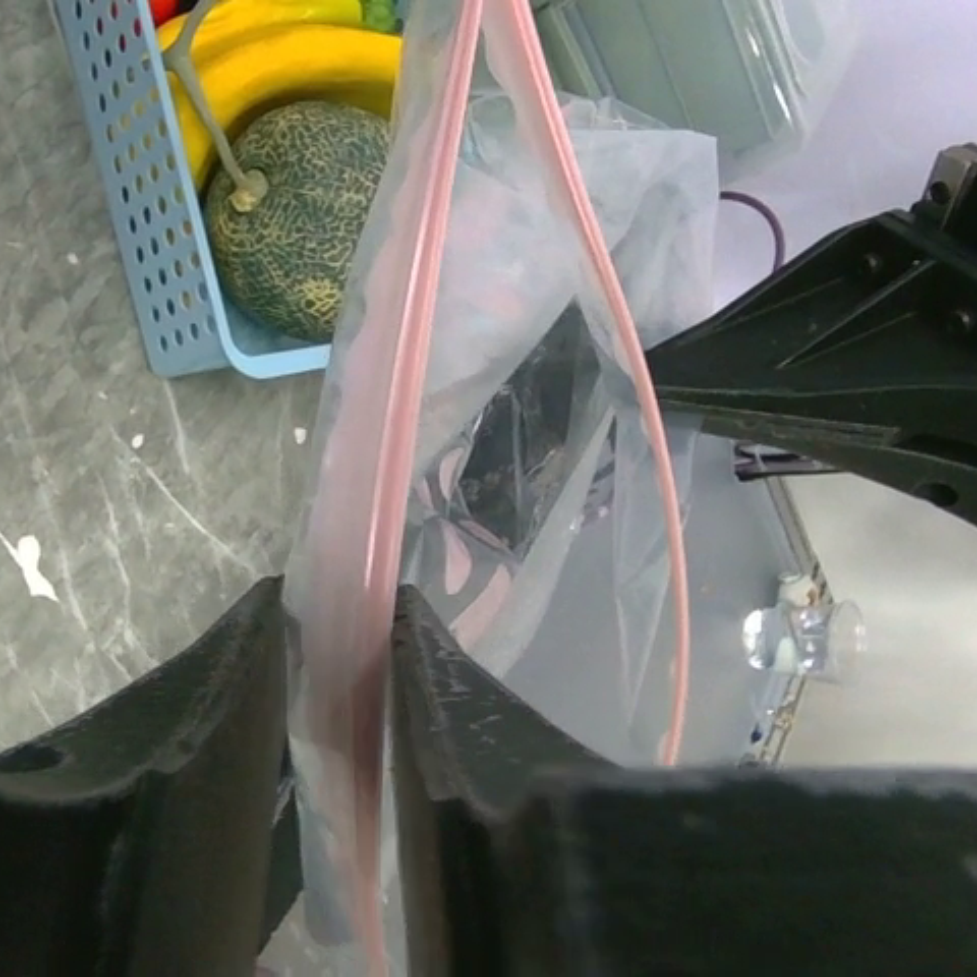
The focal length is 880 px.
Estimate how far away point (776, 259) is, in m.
0.801
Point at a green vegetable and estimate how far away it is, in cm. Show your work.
Location: (281, 235)
Edges: (253, 316), (318, 101)
Size in pixels = √((318 - 253)² + (316 - 101)²) = 225 px
True size ≈ 10.6 cm
Distance from the camera = focal length · true size / size in pixels = 880 · 10.6 / 225 = 41.5 cm
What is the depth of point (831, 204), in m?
0.748
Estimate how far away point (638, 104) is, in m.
0.570
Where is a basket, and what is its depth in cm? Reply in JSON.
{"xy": [204, 336], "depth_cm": 40.5}
